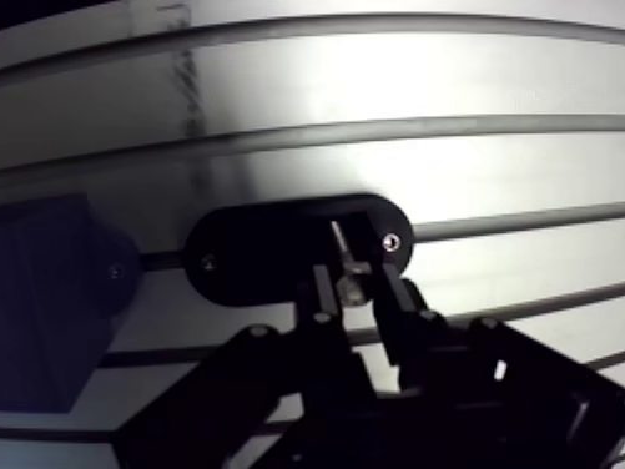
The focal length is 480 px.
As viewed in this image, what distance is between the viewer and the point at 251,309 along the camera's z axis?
0.738 feet

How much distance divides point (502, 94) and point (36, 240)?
0.699 feet

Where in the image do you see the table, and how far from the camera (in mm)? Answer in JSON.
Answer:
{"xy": [490, 162], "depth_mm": 221}

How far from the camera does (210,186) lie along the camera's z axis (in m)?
0.210

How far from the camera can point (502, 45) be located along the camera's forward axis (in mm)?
209

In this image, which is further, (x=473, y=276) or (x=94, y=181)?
(x=473, y=276)

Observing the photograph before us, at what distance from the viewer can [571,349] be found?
0.255 meters

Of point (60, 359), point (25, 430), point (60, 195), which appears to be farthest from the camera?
point (25, 430)

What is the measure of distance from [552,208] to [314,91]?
0.450ft

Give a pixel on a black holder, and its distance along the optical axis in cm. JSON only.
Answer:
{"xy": [253, 250], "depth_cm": 20.8}

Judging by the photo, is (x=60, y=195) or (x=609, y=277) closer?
(x=60, y=195)

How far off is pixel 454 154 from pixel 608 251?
4.69 inches

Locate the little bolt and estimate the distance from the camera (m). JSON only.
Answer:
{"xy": [344, 256], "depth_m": 0.186}

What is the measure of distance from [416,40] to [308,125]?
65mm

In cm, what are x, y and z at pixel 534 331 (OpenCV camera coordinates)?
(12.7, 5.4, 24.7)

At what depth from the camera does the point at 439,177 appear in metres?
0.220

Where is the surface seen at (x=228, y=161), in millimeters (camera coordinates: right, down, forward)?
(-37, -32, 208)

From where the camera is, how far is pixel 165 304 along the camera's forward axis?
8.65 inches

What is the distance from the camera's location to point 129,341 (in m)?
0.222

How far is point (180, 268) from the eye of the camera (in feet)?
0.713
